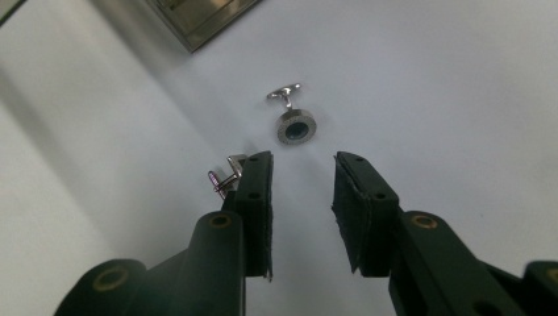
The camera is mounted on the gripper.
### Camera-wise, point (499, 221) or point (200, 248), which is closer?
point (200, 248)

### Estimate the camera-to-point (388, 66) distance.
~13.4 centimeters

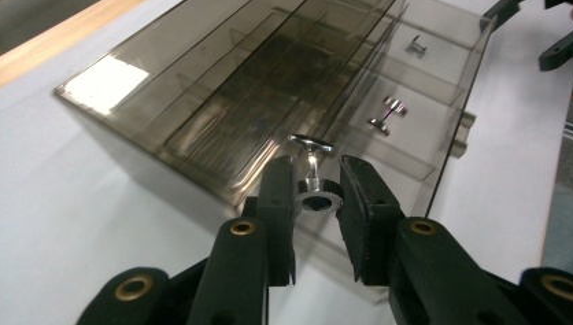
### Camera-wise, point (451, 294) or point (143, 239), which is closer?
point (451, 294)

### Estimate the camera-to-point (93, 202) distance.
~23.8 centimeters

